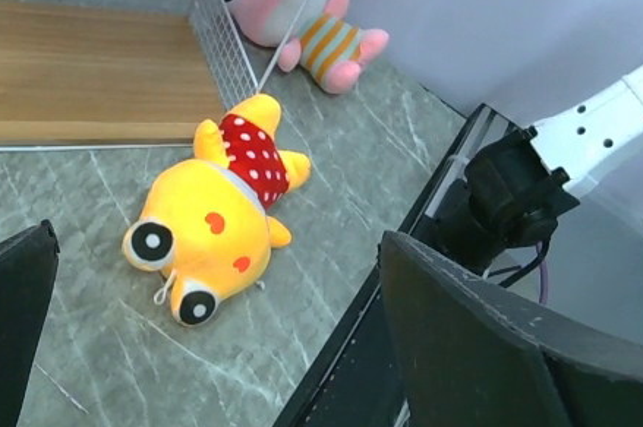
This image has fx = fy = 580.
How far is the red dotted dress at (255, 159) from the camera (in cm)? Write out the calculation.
Physical size ≈ 8.5 cm
Edges: (221, 122), (285, 191)
Size in the image = √((285 − 221)² + (191 − 122)²) = 94 px
Distance = focal length × physical size ÷ size in the image = 580 × 8.5 ÷ 94 = 52.4 cm
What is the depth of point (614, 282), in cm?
65.9
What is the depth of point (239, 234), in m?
0.419
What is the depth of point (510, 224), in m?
0.496
